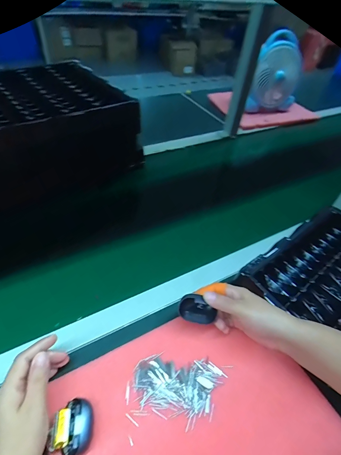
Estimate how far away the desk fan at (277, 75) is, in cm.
99.0
